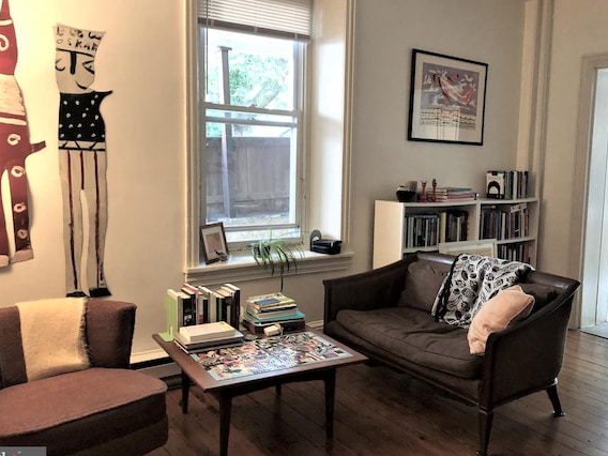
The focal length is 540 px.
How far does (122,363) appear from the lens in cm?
239

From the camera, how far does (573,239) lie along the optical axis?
439 cm

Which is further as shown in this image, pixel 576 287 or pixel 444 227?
pixel 444 227

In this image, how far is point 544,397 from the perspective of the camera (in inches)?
120

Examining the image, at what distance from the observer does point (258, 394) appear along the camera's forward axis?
3.04 meters

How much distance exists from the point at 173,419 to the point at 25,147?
5.09ft

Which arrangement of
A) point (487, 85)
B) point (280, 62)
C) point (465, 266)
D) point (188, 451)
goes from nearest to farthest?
point (188, 451), point (465, 266), point (280, 62), point (487, 85)

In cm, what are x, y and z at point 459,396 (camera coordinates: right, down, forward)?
(74, 80, 255)

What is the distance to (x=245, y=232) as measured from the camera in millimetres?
3707

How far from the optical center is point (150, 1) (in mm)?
2903

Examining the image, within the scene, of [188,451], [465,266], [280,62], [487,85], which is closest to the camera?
[188,451]

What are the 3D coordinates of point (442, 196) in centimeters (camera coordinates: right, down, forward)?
(104, -24, 403)

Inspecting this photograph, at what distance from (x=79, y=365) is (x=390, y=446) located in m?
1.44

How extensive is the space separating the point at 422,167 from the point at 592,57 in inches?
63.5

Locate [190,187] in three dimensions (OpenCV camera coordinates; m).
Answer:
(-0.67, -0.24, 3.13)

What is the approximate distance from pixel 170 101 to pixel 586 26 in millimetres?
3352

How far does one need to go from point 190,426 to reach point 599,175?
3.73 meters

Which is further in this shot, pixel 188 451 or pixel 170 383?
pixel 170 383

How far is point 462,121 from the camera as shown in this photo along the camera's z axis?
14.3 ft

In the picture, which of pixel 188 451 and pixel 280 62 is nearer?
pixel 188 451

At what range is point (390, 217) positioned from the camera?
12.4 ft

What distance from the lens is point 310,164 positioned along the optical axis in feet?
12.9

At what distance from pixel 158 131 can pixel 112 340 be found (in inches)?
48.3
